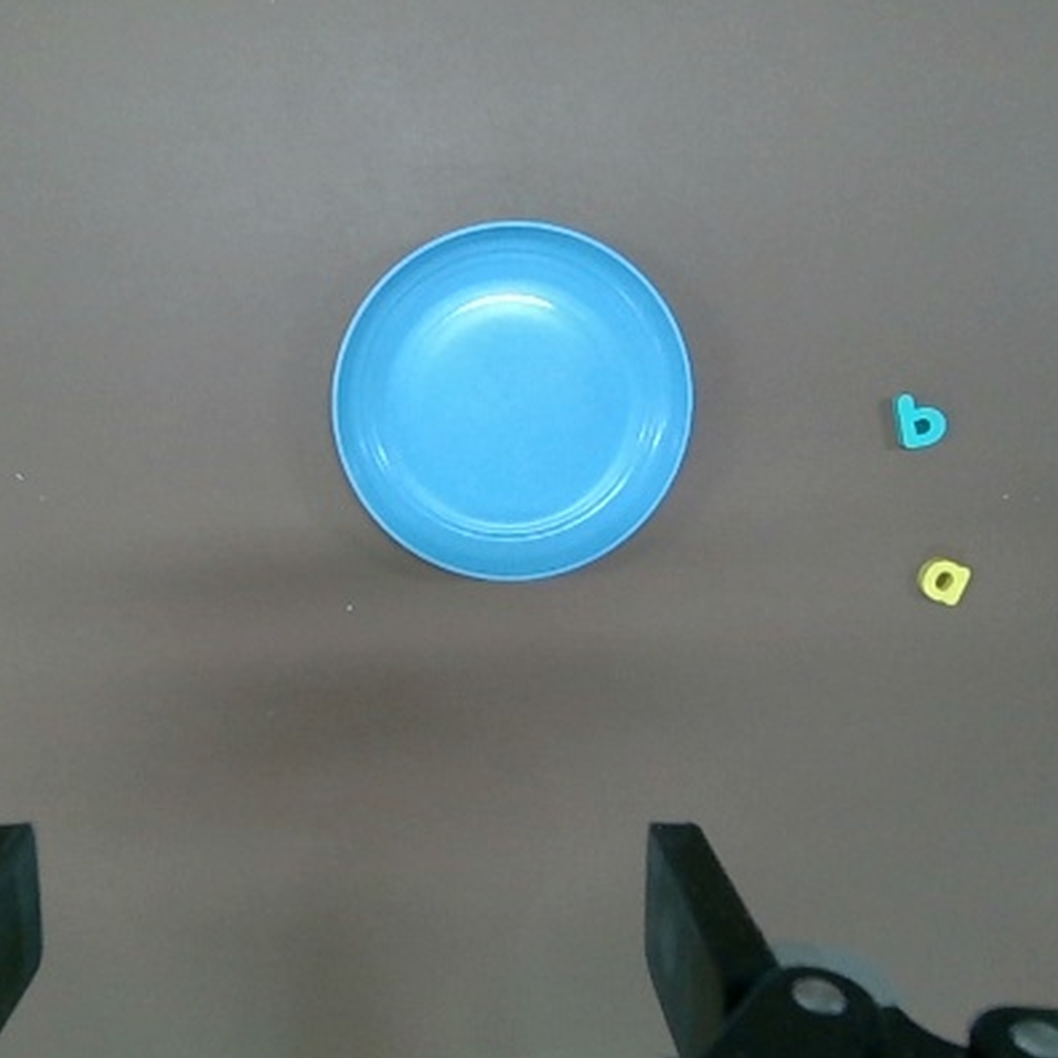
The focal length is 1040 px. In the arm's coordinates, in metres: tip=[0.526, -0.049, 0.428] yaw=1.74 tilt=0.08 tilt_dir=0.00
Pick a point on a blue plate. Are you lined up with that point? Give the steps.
Blue plate: at (513, 385)
Spot straight below the gripper: (403, 439)
Offset right in the picture ≈ 0.062 m
Offset up in the picture ≈ 0.029 m
Picture right, in the arm's axes = (cos(yaw), sin(yaw)) = (cos(1.74), sin(1.74)) = (-0.168, 0.986)
Picture up, in the arm's axes = (-sin(yaw), cos(yaw)) = (-0.986, -0.168)
Move = offset right * picture right + offset up * picture up = 0.062 * (-0.168, 0.986) + 0.029 * (-0.986, -0.168) = (-0.039, 0.056) m
New position = tip + move = (0.526, -0.049) + (-0.039, 0.056) = (0.487, 0.007) m
Length of the move = sqrt((-0.039)^2 + 0.056^2) = 0.068 m
Lined up (within 0.02 m)? 0.068 >= 0.02, so no
